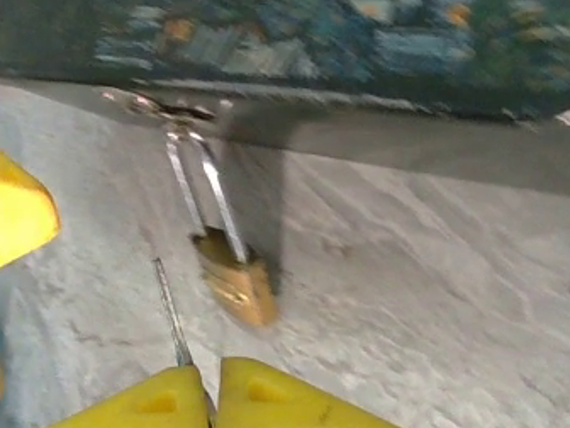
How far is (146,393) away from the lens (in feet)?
0.271

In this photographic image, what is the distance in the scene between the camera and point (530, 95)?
97 mm

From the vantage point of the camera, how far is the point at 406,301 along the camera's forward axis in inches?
7.85

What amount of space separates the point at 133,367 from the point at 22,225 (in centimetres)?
10.8

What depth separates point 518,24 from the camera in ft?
0.326

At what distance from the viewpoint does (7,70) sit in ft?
0.667

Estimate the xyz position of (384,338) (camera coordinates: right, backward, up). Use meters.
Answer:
(0.028, -0.202, -0.036)

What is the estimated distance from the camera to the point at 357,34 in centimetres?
11.7

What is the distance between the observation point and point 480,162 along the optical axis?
148mm

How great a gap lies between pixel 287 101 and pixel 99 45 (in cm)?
7.1

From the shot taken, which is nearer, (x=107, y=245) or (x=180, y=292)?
(x=180, y=292)

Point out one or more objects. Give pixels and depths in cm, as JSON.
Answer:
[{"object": "key", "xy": [170, 315], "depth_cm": 25.9}, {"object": "padlock", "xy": [234, 282], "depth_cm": 21.3}]

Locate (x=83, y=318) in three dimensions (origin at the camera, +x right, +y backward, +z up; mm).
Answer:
(-90, -294, -47)

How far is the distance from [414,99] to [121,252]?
203mm

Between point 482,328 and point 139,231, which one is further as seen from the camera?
point 139,231

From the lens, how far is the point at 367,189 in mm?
213

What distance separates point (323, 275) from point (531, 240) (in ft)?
0.214

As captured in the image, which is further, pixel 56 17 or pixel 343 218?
pixel 343 218
